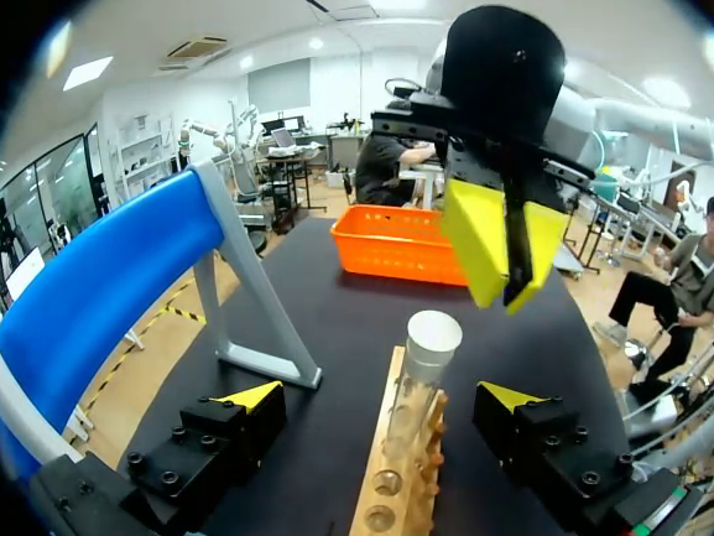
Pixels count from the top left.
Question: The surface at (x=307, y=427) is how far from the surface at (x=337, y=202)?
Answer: 312.5 centimetres

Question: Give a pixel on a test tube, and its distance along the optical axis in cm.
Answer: (x=420, y=373), 10.2 centimetres

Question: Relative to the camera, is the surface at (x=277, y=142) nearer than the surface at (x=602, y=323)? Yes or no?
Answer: No

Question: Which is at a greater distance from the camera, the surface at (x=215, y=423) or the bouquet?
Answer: Not in the image

